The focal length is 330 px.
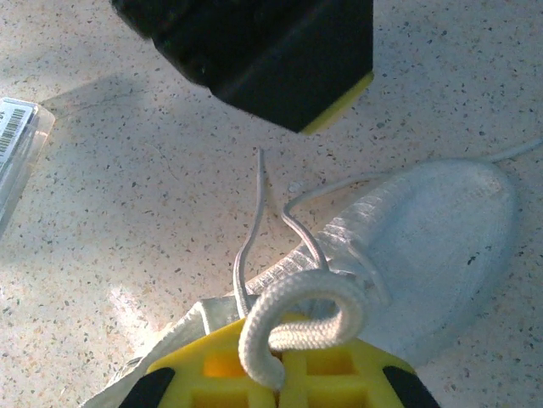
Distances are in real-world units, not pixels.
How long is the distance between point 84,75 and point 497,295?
1.118 feet

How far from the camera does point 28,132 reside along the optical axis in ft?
0.832

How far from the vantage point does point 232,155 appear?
23.5 centimetres

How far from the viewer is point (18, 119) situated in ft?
0.831

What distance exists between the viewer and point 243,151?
235mm

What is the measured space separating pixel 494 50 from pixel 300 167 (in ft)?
0.505

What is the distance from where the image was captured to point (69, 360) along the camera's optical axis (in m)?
0.216

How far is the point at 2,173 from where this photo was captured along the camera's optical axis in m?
0.244

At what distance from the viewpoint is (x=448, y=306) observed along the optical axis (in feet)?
0.538

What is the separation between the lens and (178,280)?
0.218m

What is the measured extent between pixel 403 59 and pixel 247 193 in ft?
0.477

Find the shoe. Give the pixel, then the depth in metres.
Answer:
(424, 246), 0.171 metres

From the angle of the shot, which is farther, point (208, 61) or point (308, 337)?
point (208, 61)

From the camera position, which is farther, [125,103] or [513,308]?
[125,103]

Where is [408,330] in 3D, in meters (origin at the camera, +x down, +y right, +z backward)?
(0.060, 0.067, -0.162)

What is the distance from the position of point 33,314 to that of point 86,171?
108 mm

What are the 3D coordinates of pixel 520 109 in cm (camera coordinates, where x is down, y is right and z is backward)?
(-6.3, 15.9, -21.1)
